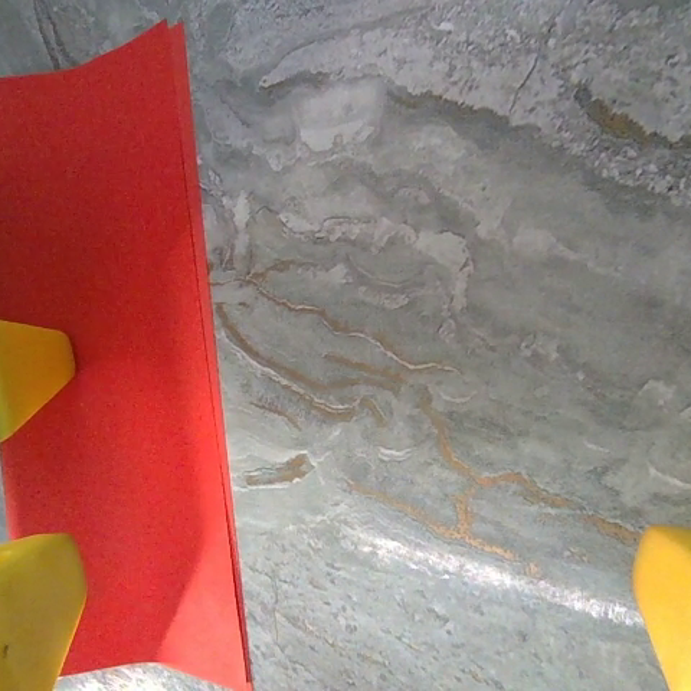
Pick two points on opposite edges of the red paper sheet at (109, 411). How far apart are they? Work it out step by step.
Actual span ≈ 20.3 cm
Edges: (74, 70), (135, 661)
Span in the image = sqrt((135 - 74)^2 + (661 - 70)^2) = 594 px
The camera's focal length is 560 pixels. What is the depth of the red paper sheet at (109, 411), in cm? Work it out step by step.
Distance = focal length * actual span / span in the image = 560 * 20.3 / 594 = 19.1 cm
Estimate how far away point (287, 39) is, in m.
0.14
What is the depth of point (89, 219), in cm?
18.5
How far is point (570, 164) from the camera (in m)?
0.11
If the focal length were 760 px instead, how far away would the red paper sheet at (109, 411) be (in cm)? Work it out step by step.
Distance = focal length * actual span / span in the image = 760 * 20.3 / 594 = 26.0 cm
